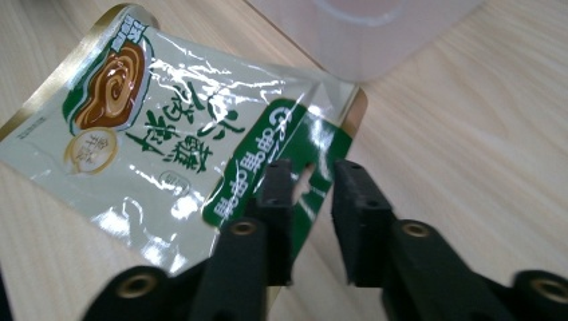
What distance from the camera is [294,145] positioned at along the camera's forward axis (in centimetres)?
14.9

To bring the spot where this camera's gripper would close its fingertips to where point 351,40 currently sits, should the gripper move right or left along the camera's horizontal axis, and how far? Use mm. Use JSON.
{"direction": "right", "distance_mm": 22}

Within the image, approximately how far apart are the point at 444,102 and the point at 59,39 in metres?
0.256

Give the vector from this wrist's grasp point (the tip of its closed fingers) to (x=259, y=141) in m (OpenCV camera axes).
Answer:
(-0.021, -0.017, 0.038)

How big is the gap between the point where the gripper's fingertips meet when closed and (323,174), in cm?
3.5

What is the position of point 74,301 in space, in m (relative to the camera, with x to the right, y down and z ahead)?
(-0.094, 0.064, 0.130)

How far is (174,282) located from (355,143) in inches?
4.53

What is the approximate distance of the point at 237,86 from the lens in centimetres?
16.9

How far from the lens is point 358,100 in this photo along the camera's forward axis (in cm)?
16.3

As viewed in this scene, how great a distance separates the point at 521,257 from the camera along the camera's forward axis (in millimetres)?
123

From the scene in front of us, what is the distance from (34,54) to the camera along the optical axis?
200mm

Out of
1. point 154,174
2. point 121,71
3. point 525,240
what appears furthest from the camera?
point 121,71

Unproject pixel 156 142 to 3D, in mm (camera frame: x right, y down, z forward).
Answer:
(-71, -10, 161)

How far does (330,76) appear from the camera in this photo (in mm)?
170

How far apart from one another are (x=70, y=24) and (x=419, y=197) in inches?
10.18

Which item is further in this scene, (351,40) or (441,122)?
(441,122)

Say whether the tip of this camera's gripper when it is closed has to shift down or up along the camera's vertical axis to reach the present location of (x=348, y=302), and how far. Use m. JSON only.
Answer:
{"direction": "down", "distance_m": 0.054}

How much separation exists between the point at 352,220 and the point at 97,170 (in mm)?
145

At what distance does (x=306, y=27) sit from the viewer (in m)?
0.150

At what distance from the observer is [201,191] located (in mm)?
147

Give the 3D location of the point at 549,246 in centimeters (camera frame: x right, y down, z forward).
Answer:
(11.3, 3.7, 12.3)

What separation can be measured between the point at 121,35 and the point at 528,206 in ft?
0.781

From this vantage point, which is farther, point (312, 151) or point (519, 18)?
point (519, 18)

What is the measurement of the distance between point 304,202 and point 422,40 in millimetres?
117

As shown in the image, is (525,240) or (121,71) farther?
(121,71)

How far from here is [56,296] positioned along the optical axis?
132 millimetres

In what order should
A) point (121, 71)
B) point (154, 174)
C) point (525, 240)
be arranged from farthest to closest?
1. point (121, 71)
2. point (154, 174)
3. point (525, 240)
